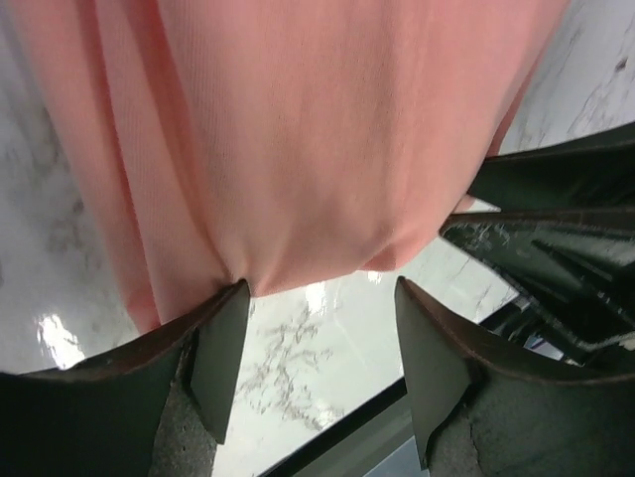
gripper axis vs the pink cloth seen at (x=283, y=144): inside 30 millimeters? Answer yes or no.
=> No.
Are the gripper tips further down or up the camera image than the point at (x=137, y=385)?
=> Up.
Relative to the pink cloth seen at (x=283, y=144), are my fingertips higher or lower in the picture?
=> Lower.
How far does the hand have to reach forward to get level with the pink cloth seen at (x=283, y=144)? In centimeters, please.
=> 1.9 centimeters.
